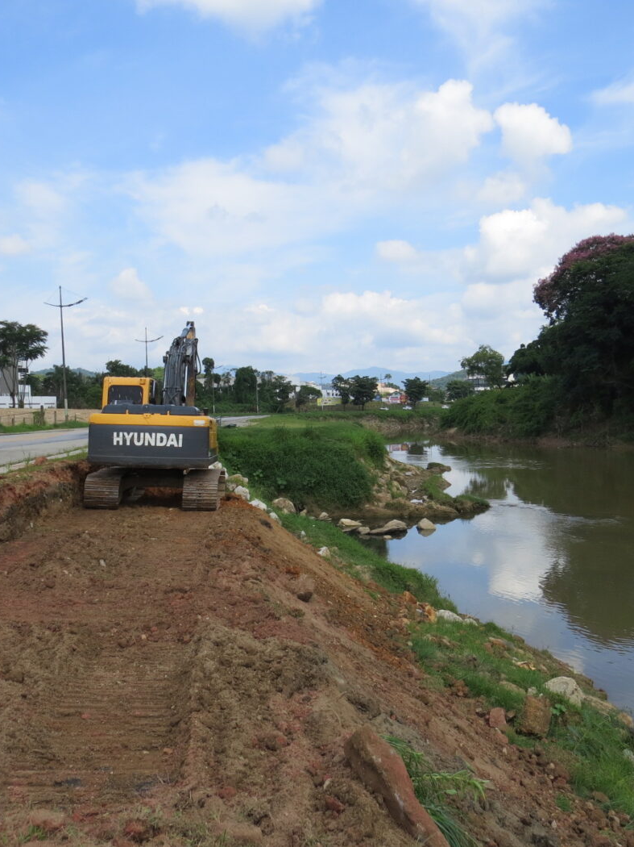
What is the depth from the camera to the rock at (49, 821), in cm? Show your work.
Opposite edges: (27, 817), (64, 824)
Actual span across the view ≈ 14.6 cm
Span in pixels = √((64 − 27)² + (824 − 817)²) = 38 px
Focal length ≈ 700 px
Distance = focal length × actual span ÷ span in pixels = 700 × 14.6 ÷ 38 = 268.9 cm
